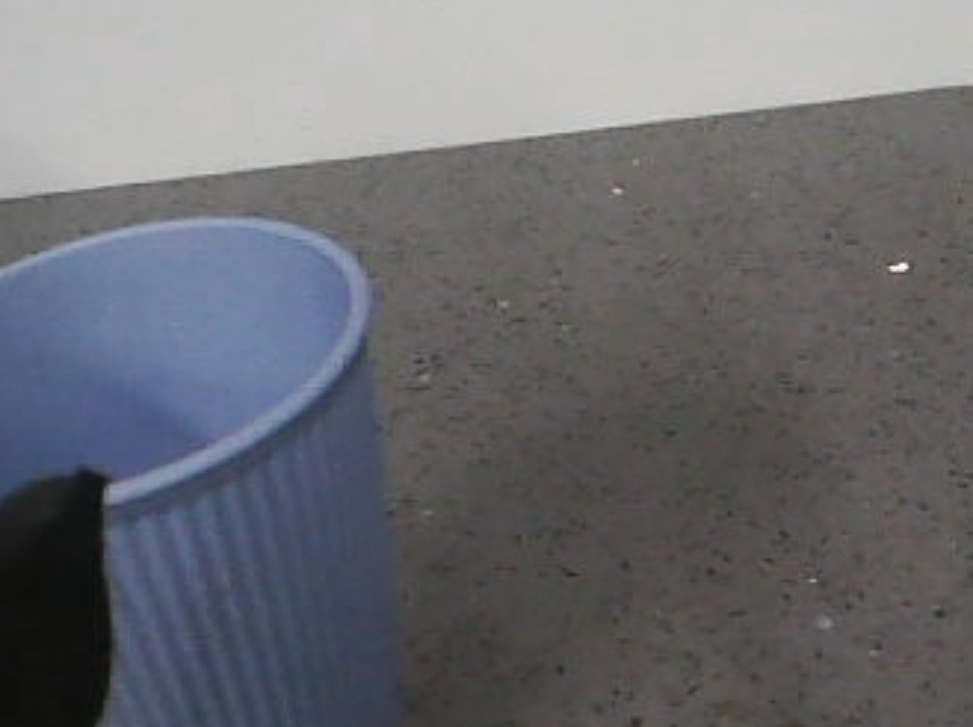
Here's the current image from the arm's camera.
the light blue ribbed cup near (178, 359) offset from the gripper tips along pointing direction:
15.4 centimeters
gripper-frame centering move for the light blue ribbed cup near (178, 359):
9.3 centimeters to the left / 6.2 centimeters down
